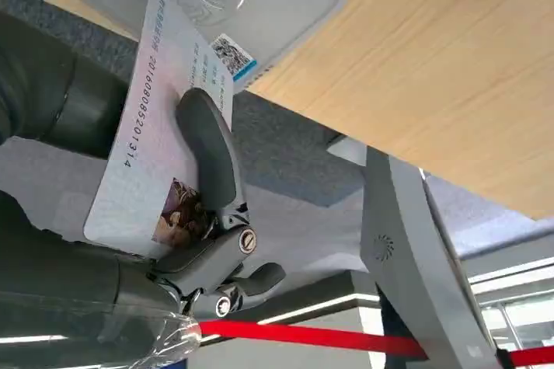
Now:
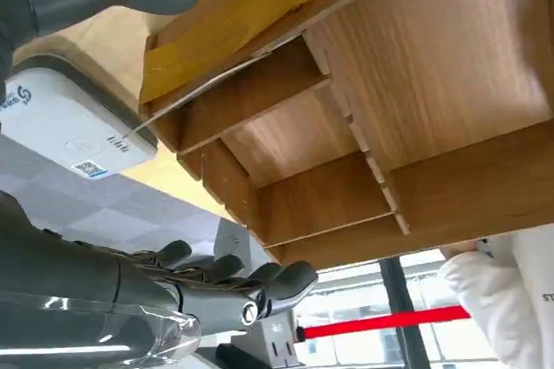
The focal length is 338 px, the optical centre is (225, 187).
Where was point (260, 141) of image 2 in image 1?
out of view
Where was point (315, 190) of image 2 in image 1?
out of view
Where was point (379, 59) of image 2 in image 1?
out of view
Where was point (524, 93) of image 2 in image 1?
out of view
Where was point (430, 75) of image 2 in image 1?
out of view
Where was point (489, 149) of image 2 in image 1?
out of view
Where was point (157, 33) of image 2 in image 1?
out of view
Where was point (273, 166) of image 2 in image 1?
out of view
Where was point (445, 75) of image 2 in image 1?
out of view
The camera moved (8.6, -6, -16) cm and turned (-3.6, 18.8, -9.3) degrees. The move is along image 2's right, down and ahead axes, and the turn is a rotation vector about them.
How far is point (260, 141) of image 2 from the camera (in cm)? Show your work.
Match in image 1: out of view, so can't triangulate
Depth ≈ 25.4 cm
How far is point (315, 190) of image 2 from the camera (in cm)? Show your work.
Match in image 1: out of view, so can't triangulate
Depth ≈ 25.5 cm
